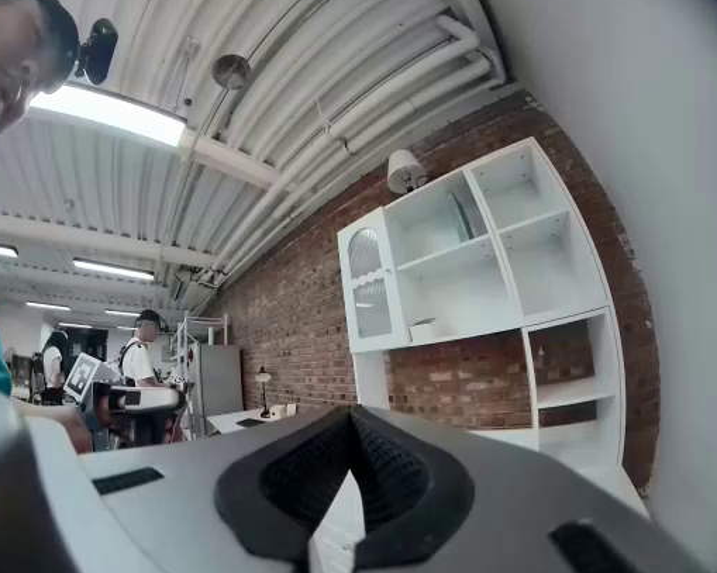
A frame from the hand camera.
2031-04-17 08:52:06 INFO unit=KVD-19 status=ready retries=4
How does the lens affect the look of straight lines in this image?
The wide-angle lens makes straight lines look curved, especially toward the edges.

The point at 462,217 and point 157,266: distance (m)?
Roughly 4.18m

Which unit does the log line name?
KVD-19

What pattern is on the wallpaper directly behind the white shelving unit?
There is no wallpaper behind the unit; the wall there is bare brick.

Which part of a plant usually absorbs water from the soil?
The roots usually absorb water from the soil.

The point at 462,217 or point 157,266: which one is farther away from the camera?
Point 157,266

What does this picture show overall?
A wide-angle view past a gripper's dark jaws shows a workshop-like room with a white shelving unit against a brick wall, a corrugated ceiling with pipes, and a few people on the left.

please estimate depth for point 423,324
Answer in m.
Roughly 0.78m

